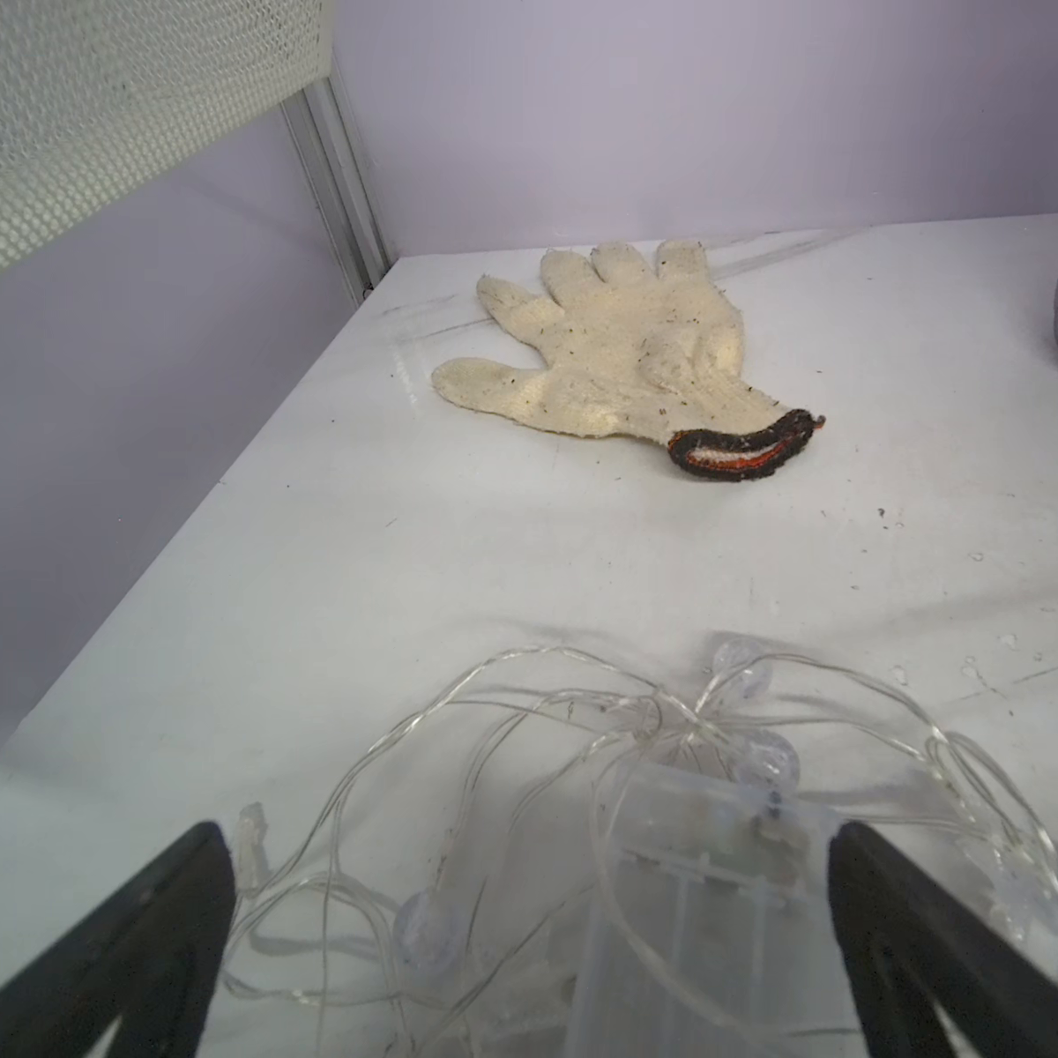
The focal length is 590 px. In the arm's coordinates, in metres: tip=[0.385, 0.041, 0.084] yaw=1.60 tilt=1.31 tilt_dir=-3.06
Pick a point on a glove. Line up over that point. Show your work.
Glove: pixel (632, 336)
Where the gripper would land: (590, 970)
Offset right in the image ≈ 0.040 m
Offset up in the image ≈ 0.247 m
Image right, in the arm's axes = (cos(yaw), sin(yaw)) = (cos(1.60), sin(1.60)) = (-0.029, 1.000)
Image up, in the arm's axes = (-sin(yaw), cos(yaw)) = (-1.000, -0.029)
Move = offset right × image right + offset up × image up = 0.040 × (-0.029, 1.000) + 0.247 × (-1.000, -0.029) = (-0.248, 0.033) m
Target = tip + move = (0.385, 0.041) + (-0.248, 0.033) = (0.137, 0.074) m
Distance to move = √((-0.248)² + 0.033²) = 0.250 m
Lined up before the move (within 0.02 m)? 0.250 ≥ 0.02, so no
